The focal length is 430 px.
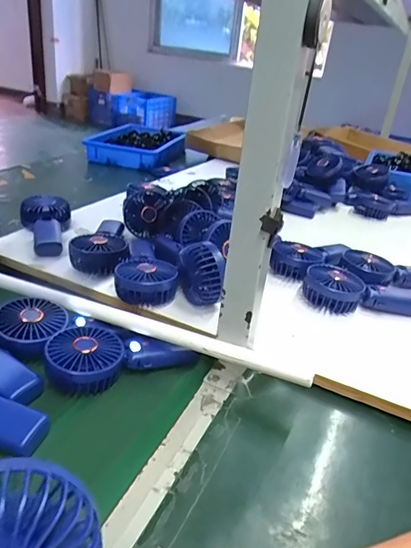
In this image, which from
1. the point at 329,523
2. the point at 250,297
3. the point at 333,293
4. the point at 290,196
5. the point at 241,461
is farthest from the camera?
the point at 290,196

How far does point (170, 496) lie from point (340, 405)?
23.0cm

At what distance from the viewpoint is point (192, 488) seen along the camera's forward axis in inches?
15.21

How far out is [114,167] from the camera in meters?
1.258

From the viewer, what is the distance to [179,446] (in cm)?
43.2

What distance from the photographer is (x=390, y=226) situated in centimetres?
98.6

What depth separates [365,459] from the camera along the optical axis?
0.437 metres

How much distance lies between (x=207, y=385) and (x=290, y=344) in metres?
0.114

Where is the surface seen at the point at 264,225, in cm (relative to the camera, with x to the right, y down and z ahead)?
(5.7, -4.7, 42.2)

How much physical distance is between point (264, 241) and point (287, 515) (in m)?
0.248

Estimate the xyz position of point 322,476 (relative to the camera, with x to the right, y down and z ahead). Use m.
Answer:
(0.112, 0.193, 0.414)

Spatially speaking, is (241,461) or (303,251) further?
(303,251)

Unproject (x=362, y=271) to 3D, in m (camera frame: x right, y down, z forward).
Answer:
(0.244, -0.003, 0.674)

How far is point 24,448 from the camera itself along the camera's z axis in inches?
15.99

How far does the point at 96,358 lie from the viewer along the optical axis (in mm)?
491

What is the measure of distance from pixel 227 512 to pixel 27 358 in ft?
0.904

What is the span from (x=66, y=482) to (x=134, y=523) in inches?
7.03

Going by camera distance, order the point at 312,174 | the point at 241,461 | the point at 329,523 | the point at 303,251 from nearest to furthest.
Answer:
the point at 329,523, the point at 241,461, the point at 303,251, the point at 312,174

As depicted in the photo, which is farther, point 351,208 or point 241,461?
point 351,208

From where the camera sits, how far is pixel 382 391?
0.491m

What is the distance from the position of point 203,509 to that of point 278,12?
41.0 cm

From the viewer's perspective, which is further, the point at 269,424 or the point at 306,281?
the point at 306,281

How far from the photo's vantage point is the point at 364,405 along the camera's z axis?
50.1 centimetres
